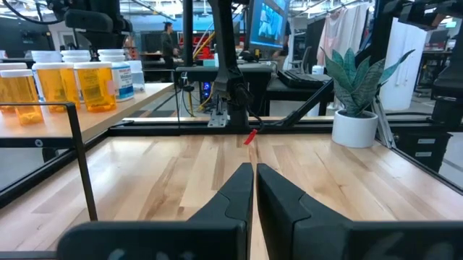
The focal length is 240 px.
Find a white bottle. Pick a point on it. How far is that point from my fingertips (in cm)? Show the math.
Where the fingertips would meet: pixel (255, 173), depth ≈ 11.0 cm
White bottle: pixel (113, 56), depth ≈ 39.3 cm
Ahead = object depth − fingertip depth = 39.3 − 11.0 = 28.3 cm
Right of the fingertips ≈ -21.4 cm
Down from the fingertips ≈ -14.7 cm
Distance = √(ahead² + right² + down²) = √(28.3² + (-21.4)² + (-14.7)²) = 38.4 cm
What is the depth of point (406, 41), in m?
3.12
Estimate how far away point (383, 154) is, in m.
0.52
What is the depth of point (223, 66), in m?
0.59
